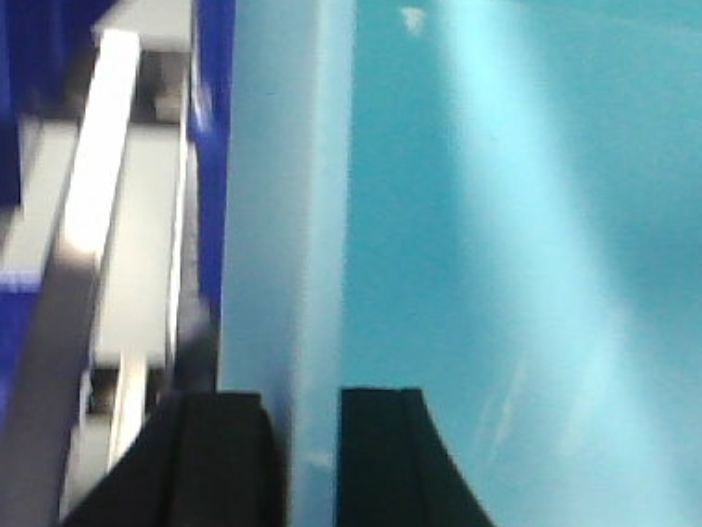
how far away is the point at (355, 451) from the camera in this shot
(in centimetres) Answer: 9.6
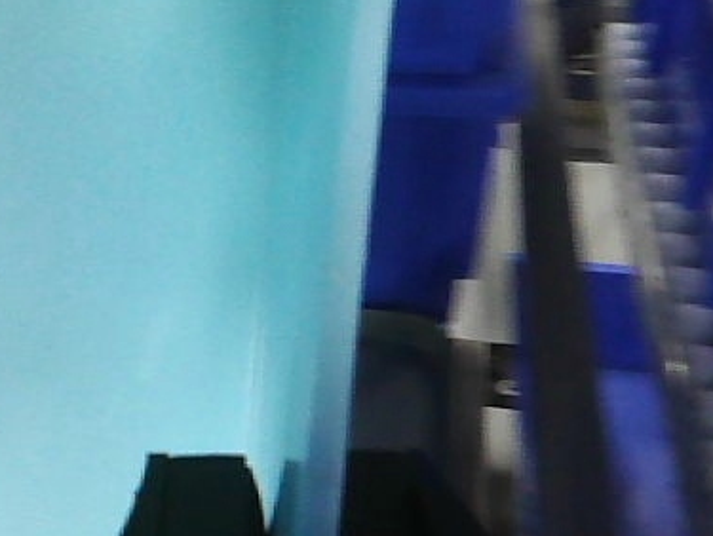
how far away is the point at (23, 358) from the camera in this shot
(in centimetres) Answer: 18.1
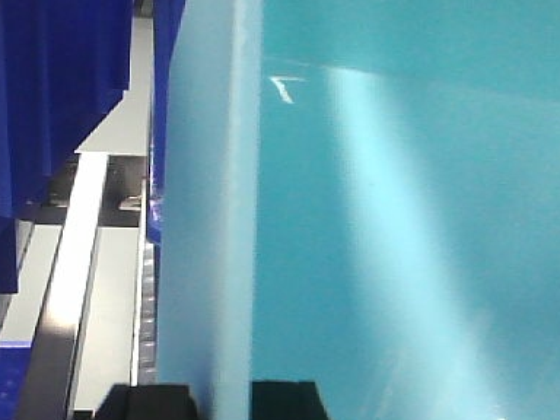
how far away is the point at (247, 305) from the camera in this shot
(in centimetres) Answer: 10.6
